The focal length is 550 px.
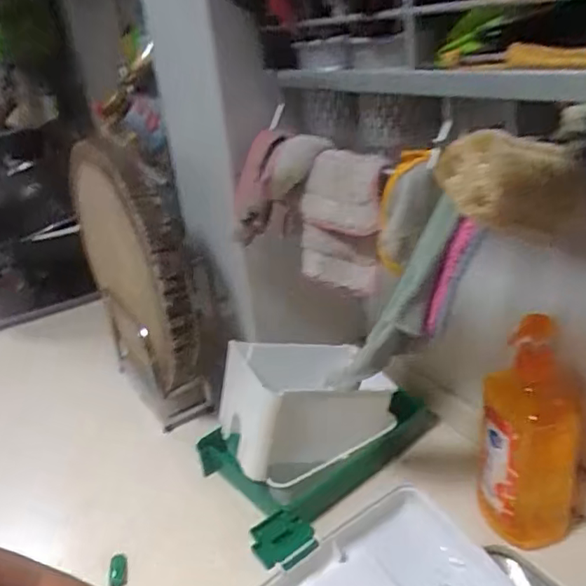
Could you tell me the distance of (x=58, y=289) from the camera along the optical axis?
4.073ft

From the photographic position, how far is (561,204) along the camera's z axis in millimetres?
378

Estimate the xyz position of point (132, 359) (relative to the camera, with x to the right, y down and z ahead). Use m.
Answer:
(-0.272, 0.113, 0.933)

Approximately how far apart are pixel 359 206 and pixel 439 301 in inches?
5.18

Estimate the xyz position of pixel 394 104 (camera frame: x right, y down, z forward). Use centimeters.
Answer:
(9.2, -17.2, 50.3)

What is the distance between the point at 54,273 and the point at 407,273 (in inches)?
38.71

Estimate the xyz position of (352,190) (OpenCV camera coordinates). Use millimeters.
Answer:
(56, -96, 513)

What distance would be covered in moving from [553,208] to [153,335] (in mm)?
524

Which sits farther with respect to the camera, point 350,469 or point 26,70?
point 26,70

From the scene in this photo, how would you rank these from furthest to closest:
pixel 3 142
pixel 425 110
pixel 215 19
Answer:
1. pixel 3 142
2. pixel 215 19
3. pixel 425 110

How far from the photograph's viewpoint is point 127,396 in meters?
1.201

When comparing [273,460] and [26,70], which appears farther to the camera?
[26,70]

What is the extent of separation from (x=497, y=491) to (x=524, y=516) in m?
0.037

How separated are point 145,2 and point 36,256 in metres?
0.671

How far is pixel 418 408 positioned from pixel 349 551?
254 millimetres

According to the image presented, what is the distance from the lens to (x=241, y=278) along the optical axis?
3.190 feet

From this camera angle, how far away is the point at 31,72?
1763 mm

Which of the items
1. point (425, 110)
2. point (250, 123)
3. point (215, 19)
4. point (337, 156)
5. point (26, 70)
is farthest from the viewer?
point (26, 70)

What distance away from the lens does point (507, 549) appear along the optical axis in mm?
579

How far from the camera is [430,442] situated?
0.742 m

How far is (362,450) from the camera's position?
679 mm

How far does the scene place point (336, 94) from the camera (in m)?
0.583
